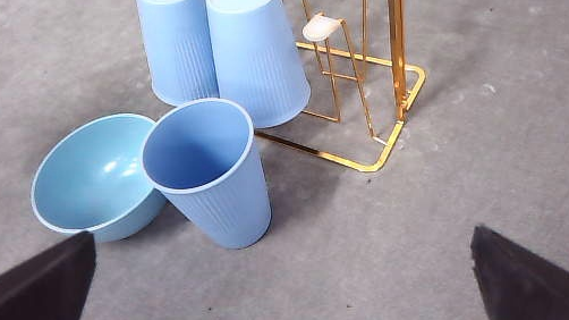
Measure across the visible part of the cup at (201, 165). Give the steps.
True size ≈ 11.7 cm
Edges: (188, 103), (220, 246)
Size in pixels = √((220 − 188)² + (246 − 103)²) = 147 px
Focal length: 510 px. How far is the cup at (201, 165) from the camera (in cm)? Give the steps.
Distance from the camera = focal length × true size ÷ size in pixels = 510 × 11.7 ÷ 147 = 40.6 cm
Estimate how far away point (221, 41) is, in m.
0.393
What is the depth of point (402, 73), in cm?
42.2
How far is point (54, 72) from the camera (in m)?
0.631
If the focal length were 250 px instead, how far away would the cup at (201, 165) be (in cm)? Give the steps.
Distance from the camera = focal length × true size ÷ size in pixels = 250 × 11.7 ÷ 147 = 19.9 cm
